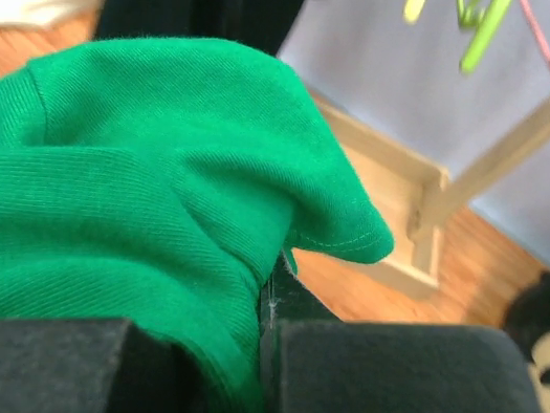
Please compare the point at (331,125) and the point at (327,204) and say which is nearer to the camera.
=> the point at (327,204)
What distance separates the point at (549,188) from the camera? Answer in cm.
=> 67.7 cm
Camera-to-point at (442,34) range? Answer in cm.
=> 61.7 cm
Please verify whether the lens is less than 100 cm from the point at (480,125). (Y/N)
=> Y
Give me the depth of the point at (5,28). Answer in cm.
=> 61.2 cm
